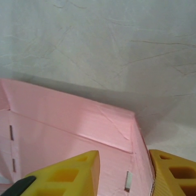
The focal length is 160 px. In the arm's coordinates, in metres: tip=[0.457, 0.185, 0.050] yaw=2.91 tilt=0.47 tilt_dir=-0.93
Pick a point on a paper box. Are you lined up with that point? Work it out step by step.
Paper box: at (65, 123)
Going straight down, the gripper lands at: (136, 140)
Error right in the image ≈ -0.070 m
Error up in the image ≈ 0.004 m
Image right, in the arm's axes = (cos(yaw), sin(yaw)) = (cos(2.91), sin(2.91)) = (-0.973, 0.230)
Image up, in the arm's axes = (-sin(yaw), cos(yaw)) = (-0.230, -0.973)
Move = error right × image right + error up × image up = -0.070 × (-0.973, 0.230) + 0.004 × (-0.230, -0.973) = (0.067, -0.020) m
Goal = tip + move = (0.457, 0.185) + (0.067, -0.020) = (0.524, 0.165) m
Length of the move = √(0.067² + (-0.020)²) = 0.070 m
Lined up (within 0.02 m)? 0.070 ≥ 0.02, so no
